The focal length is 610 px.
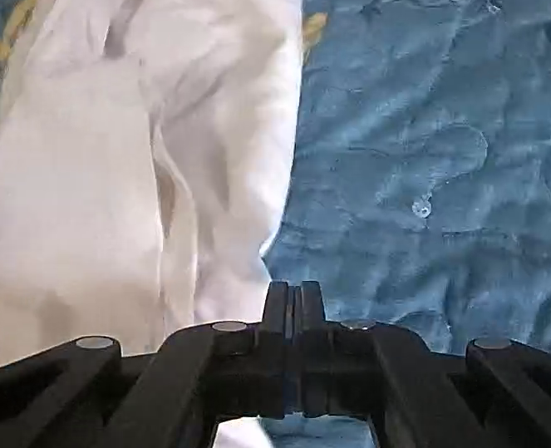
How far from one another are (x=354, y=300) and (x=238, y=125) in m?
0.071

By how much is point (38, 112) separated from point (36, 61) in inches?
0.91

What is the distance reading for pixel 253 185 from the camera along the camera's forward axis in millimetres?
202

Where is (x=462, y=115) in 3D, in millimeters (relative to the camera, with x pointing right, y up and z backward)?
(63, 35, -197)

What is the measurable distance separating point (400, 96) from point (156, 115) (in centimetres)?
8.8

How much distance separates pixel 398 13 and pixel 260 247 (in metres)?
0.104

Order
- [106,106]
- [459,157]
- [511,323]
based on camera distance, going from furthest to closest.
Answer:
[106,106], [459,157], [511,323]

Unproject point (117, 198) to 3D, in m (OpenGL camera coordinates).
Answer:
(-0.056, 0.008, -0.213)

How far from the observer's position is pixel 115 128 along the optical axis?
21.9 centimetres

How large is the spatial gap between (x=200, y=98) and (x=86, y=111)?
0.148 feet

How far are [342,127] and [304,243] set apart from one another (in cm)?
4.4

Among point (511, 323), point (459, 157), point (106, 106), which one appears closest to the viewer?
point (511, 323)

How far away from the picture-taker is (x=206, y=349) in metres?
0.091

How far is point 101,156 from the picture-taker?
0.218m

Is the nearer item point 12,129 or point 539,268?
point 539,268

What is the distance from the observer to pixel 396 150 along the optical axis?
206mm

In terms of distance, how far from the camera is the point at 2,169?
0.226 m

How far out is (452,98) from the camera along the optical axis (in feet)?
0.659

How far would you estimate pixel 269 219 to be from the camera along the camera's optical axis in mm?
202

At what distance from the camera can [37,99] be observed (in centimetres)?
22.7

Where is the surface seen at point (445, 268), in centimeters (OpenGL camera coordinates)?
(5.2, -1.4, -18.5)

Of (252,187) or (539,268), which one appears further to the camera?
(252,187)

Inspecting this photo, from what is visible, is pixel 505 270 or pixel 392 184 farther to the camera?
pixel 392 184
